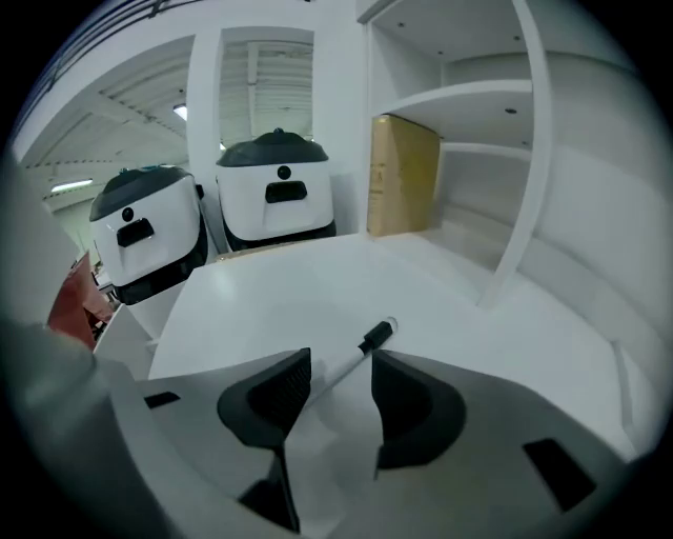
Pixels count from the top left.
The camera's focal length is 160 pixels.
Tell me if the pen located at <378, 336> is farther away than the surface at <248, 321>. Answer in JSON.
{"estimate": false}
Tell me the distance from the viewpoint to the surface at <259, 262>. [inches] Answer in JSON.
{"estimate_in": 10.3}
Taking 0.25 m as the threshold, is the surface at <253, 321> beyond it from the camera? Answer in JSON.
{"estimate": false}
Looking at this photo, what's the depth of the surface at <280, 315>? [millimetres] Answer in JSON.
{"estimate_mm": 164}
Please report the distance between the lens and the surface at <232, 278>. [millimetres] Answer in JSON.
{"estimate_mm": 222}
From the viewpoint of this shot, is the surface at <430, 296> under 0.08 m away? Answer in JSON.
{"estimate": false}
